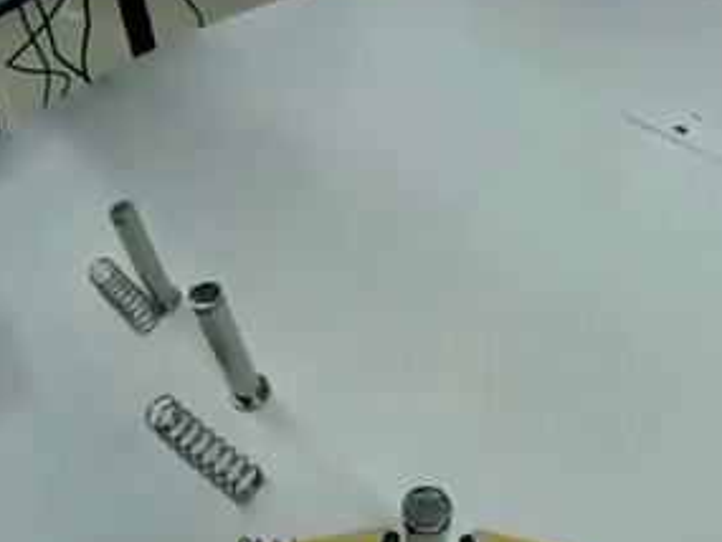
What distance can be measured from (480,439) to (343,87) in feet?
0.97

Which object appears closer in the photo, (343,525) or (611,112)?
(343,525)

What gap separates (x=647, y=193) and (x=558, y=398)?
0.509ft

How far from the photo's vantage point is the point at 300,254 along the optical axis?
26.2 centimetres

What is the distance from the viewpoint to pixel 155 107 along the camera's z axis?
16.13 inches

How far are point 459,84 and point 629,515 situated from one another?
32.3 cm

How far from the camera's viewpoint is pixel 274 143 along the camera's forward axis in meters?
0.34

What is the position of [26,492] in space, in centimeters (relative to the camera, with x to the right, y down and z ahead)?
(-14.3, 8.8, 17.9)

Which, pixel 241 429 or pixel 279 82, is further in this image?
pixel 279 82

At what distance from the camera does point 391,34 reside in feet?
1.56

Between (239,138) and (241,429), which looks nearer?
(241,429)

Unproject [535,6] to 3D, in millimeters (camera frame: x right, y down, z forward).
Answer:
(189, -303, 531)

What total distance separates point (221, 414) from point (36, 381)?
10.3cm

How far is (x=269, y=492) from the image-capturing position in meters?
0.18

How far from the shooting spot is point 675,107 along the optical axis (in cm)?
35.3

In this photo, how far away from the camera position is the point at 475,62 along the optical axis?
1.357 feet

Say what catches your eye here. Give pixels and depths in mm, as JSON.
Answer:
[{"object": "short grey metal pin", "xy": [424, 515], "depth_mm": 122}]

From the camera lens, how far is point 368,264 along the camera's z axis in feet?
0.83
